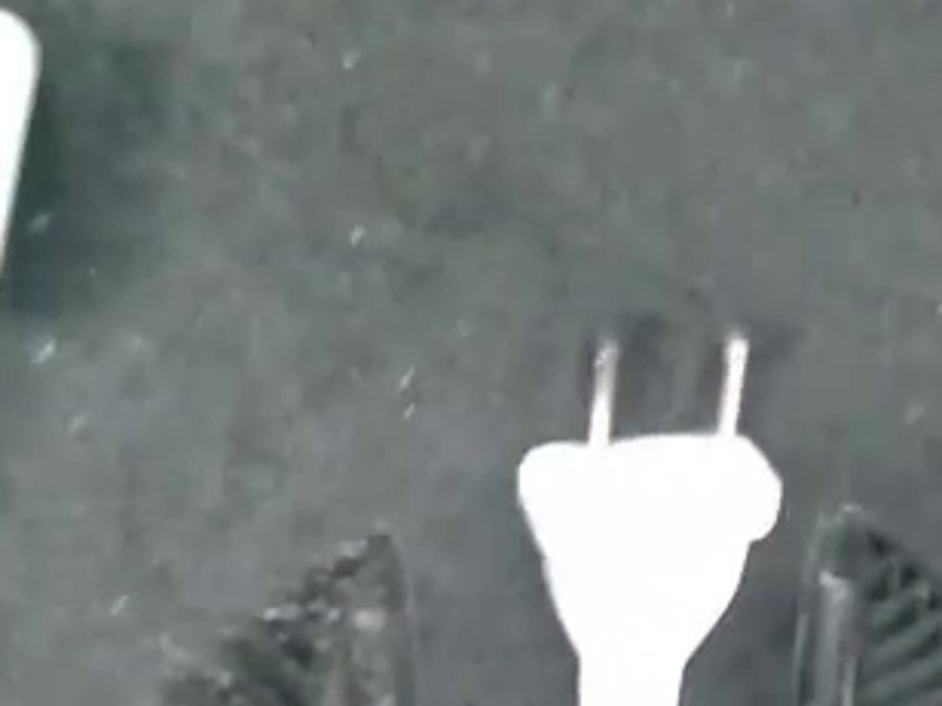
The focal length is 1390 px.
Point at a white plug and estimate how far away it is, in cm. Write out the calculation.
Pixel: (649, 527)
Edge pixels: (550, 586), (753, 543)
Span in pixels = √((753 - 550)² + (586 - 543)²) = 208 px
Real span ≈ 2.1 cm
Distance from the camera = focal length · real span / span in pixels = 1390 · 2.1 / 208 = 14.0 cm
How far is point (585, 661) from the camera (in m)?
0.143
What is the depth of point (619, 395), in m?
0.139
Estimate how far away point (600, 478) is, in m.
0.137
